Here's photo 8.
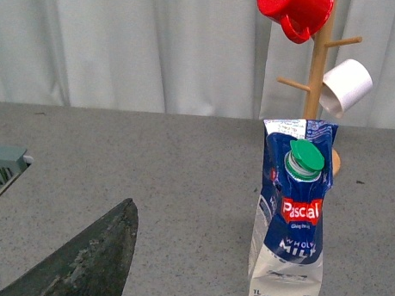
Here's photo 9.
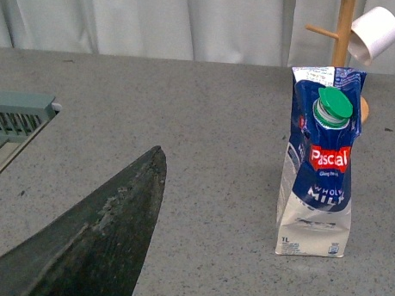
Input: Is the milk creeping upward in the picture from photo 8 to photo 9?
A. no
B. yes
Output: B
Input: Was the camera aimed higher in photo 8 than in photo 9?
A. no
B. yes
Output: B
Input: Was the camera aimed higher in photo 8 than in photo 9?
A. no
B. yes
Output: B
